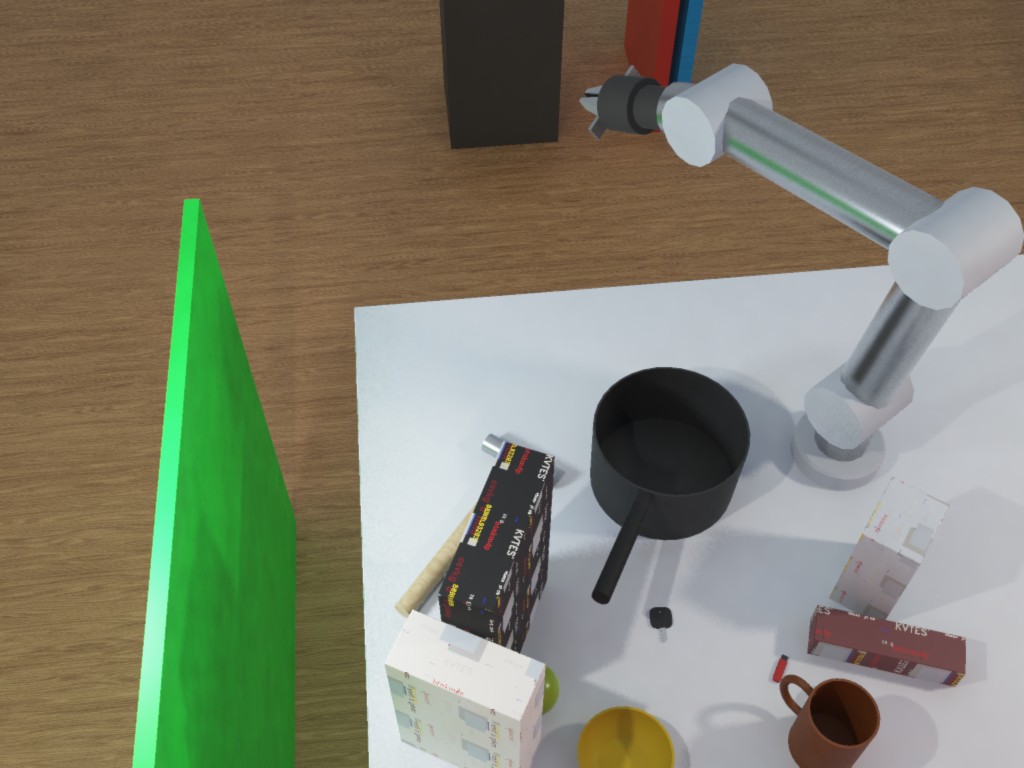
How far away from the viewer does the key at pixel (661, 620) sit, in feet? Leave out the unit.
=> 4.6
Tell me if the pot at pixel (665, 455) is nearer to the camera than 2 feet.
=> Nope.
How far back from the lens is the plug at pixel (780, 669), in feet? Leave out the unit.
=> 4.5
